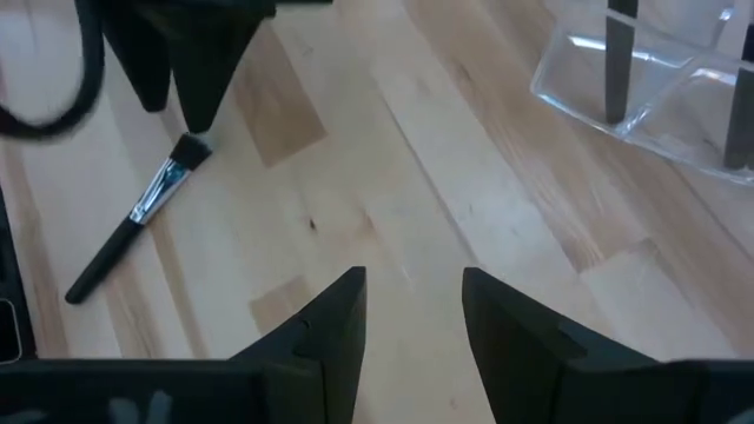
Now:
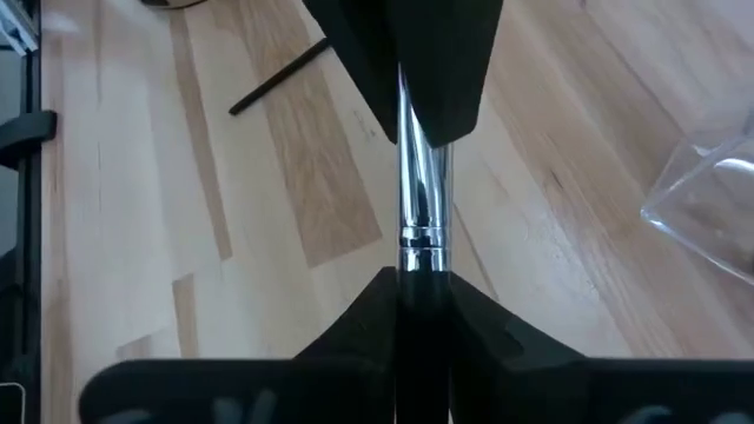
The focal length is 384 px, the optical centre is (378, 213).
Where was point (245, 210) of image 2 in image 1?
hidden
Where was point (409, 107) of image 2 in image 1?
moved
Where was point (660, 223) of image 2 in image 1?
[545, 95]
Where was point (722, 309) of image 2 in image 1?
[588, 151]
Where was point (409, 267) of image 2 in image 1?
moved
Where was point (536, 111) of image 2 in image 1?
[446, 20]
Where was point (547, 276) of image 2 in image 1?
[463, 147]
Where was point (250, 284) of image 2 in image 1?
[221, 191]
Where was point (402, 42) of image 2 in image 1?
moved
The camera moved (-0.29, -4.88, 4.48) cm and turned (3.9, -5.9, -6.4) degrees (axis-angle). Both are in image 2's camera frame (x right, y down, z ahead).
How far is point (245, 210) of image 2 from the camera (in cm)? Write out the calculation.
Match in image 1: hidden, so can't triangulate
Estimated depth ≈ 24.0 cm
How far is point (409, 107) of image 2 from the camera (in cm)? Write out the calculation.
Match in image 1: it moved, so can't triangulate
Estimated depth ≈ 8.5 cm
